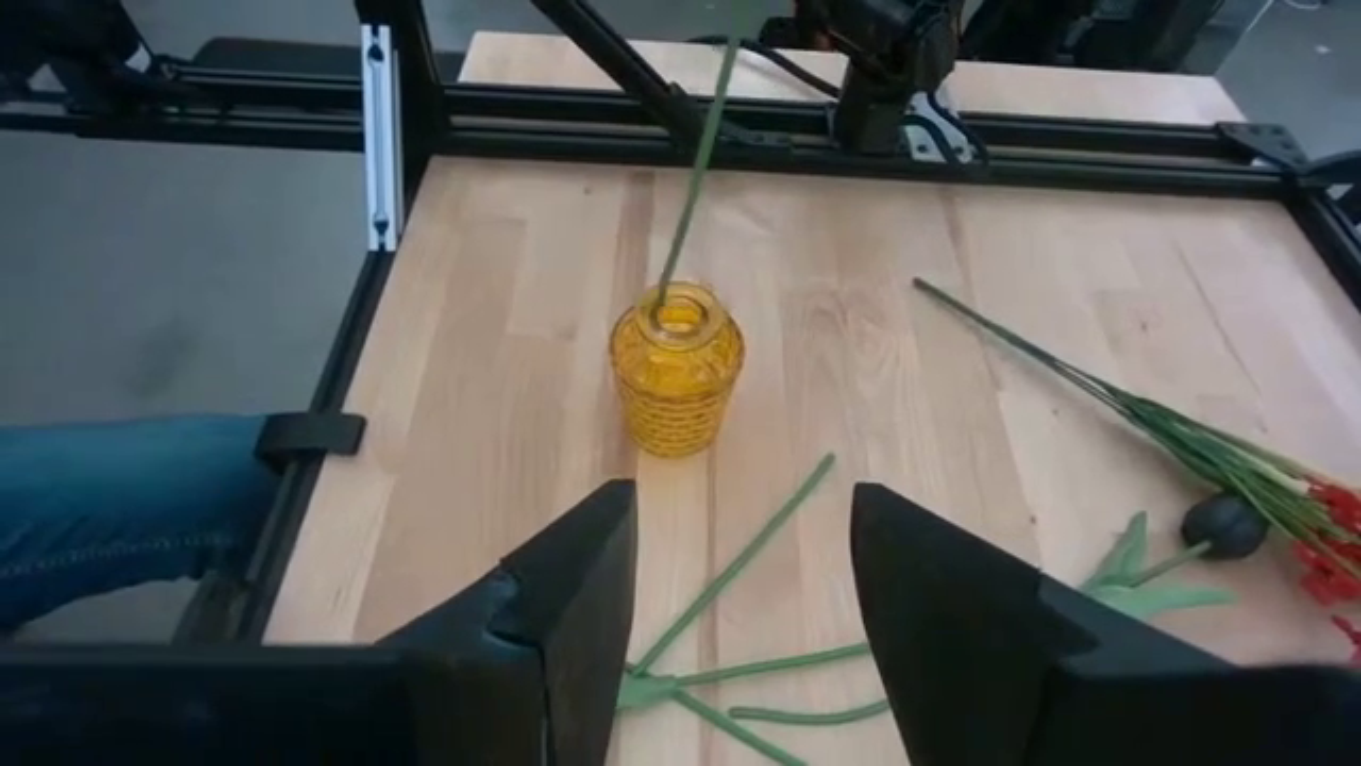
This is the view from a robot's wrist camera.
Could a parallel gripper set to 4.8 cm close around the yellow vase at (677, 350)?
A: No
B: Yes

A

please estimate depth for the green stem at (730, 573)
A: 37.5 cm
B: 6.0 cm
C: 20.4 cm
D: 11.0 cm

A

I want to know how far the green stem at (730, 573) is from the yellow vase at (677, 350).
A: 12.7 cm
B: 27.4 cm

A

